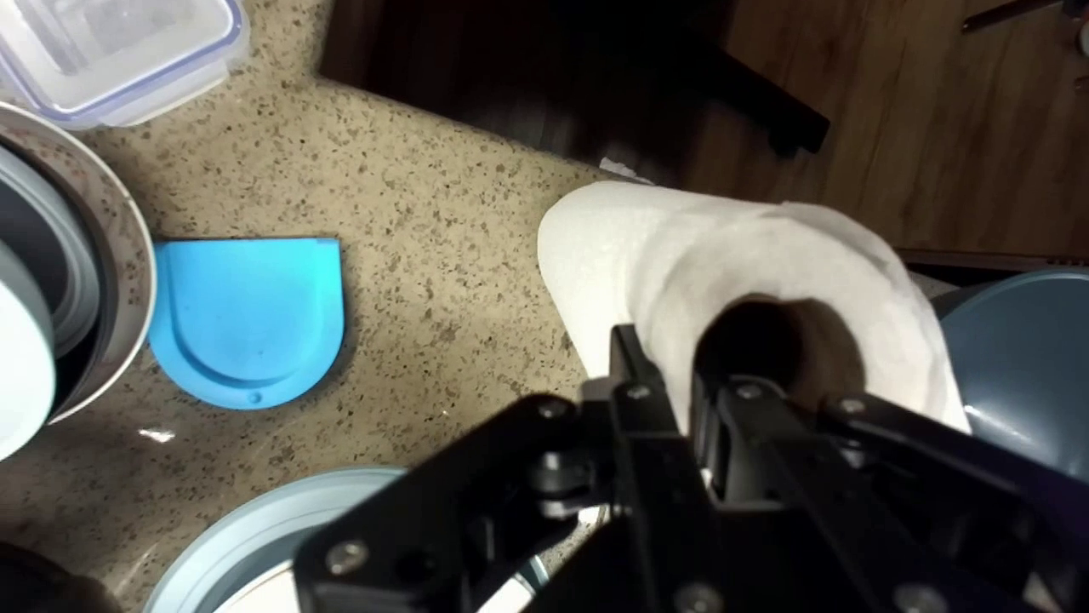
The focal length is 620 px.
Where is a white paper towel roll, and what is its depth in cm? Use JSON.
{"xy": [772, 252], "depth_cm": 16.5}
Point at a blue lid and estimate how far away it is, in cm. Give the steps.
Pixel: (248, 320)
Edges: (244, 240), (247, 409)
Size in the image = √((247 − 244)² + (409 − 240)²) = 169 px
True size ≈ 10.1 cm
Depth = focal length × true size ÷ size in the image = 620 × 10.1 ÷ 169 = 37.1 cm
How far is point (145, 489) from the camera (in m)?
0.379
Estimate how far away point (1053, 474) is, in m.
0.103
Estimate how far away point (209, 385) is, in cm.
36.9
